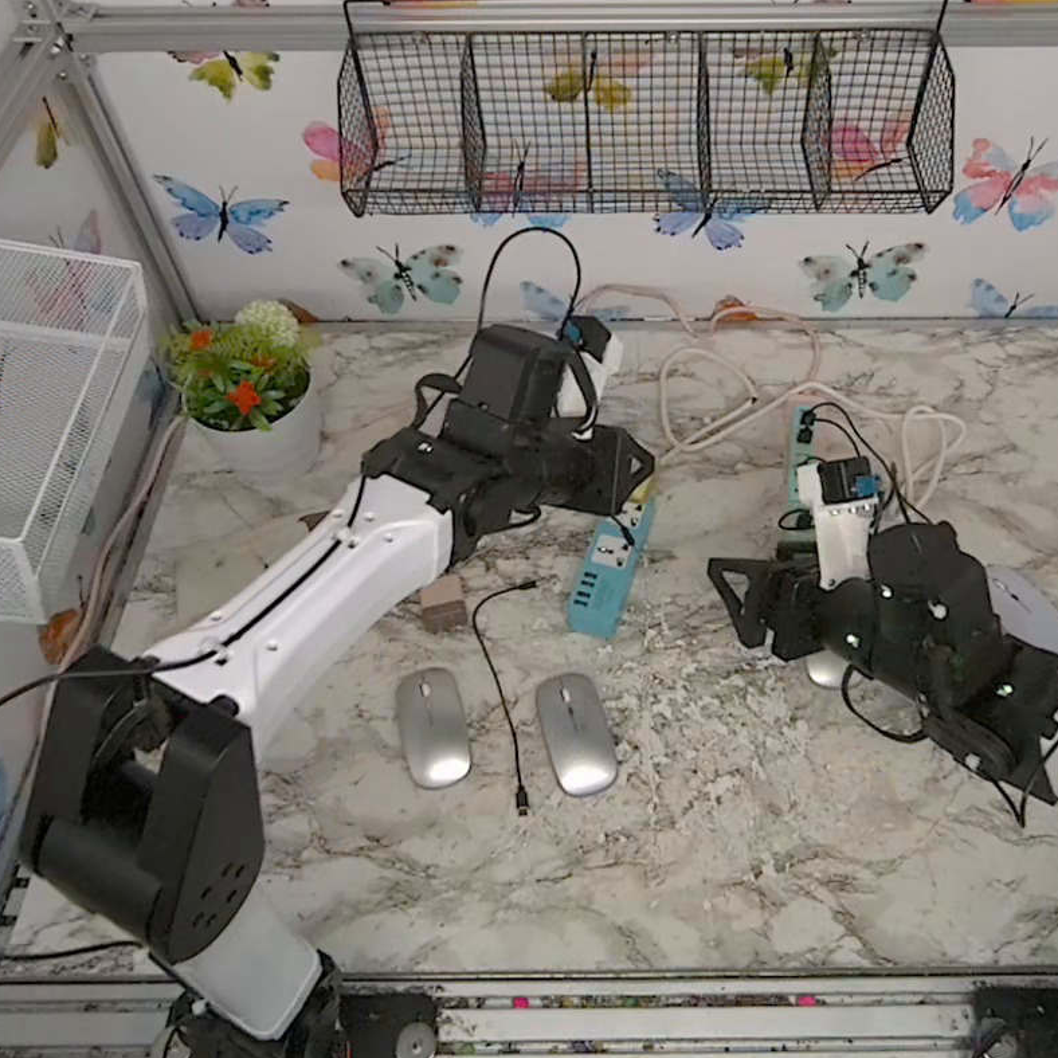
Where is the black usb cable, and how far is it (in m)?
(524, 803), 0.872 m
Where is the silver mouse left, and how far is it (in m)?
(431, 705), 0.909 m
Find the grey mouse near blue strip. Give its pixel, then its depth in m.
(579, 739), 0.889 m
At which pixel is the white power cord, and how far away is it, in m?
(665, 359), 1.202 m
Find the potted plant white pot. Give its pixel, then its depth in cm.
(293, 438), 99.6 cm
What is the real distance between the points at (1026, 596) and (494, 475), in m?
0.599
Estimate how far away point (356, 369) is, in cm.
120.1
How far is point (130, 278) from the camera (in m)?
0.767
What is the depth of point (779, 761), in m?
0.899
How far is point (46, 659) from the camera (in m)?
0.982
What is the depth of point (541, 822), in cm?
86.5
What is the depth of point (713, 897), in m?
0.827
